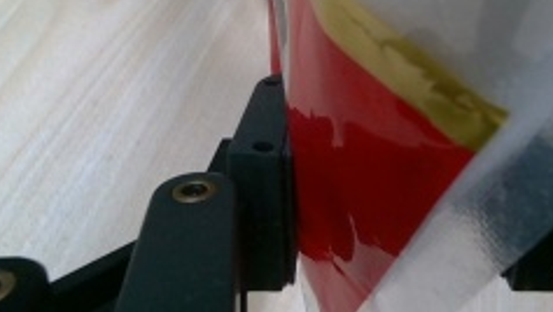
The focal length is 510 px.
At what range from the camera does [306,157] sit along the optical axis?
0.09 metres

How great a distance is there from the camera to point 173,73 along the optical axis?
226 mm

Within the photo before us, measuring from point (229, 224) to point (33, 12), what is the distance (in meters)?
0.20

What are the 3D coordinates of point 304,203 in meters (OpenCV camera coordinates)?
(0.005, 0.008, 0.088)

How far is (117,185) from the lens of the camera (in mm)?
197

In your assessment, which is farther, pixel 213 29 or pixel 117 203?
pixel 213 29

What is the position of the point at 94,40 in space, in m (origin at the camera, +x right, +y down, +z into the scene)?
(-0.078, -0.050, 0.229)

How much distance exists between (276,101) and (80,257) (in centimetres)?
11.4

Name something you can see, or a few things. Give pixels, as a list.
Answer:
- bag [418, 10]

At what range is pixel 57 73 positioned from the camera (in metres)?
0.22

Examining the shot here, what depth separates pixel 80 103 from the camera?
0.698 ft

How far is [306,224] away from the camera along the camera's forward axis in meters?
0.09

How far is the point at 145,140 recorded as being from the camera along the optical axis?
0.21m

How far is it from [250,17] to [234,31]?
0.043 feet

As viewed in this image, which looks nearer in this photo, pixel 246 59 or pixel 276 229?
pixel 276 229

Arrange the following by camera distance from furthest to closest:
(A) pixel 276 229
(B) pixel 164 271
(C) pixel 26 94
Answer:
(C) pixel 26 94
(A) pixel 276 229
(B) pixel 164 271

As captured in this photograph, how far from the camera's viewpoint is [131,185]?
198 millimetres

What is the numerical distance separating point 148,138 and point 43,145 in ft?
0.12
